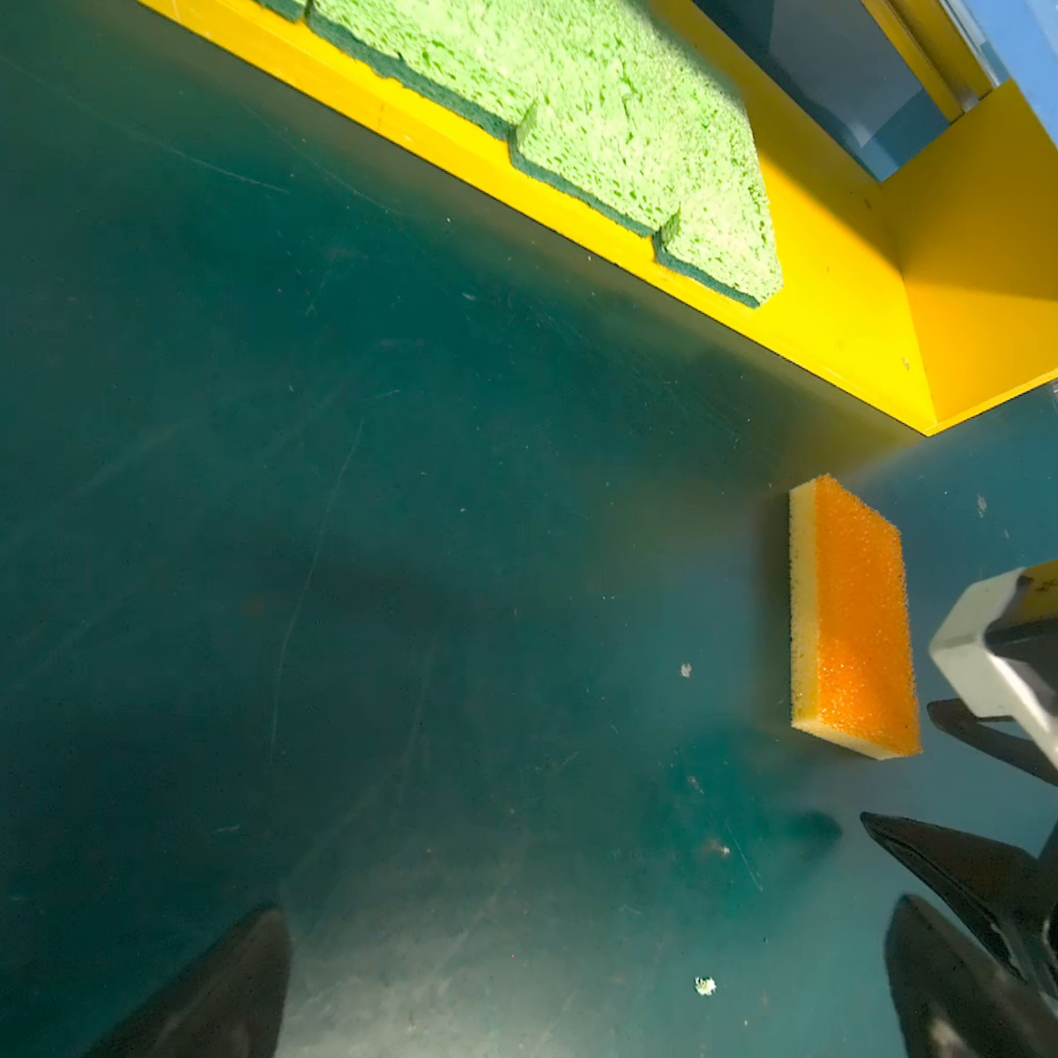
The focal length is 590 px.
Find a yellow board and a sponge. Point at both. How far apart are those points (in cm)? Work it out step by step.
Yellow board: at (838, 321), depth: about 35.5 cm
Sponge: at (856, 696), depth: about 26.3 cm
Offset across the image: about 19.5 cm
Depth offset = 35.5 - 26.3 = 9.2 cm
Total distance = sqrt(offset across the image^2 + depth offset^2) = sqrt(19.5^2 + 9.2^2) = 21.6 cm
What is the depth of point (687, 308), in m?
0.283
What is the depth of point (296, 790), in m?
0.140
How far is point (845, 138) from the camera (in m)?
0.480
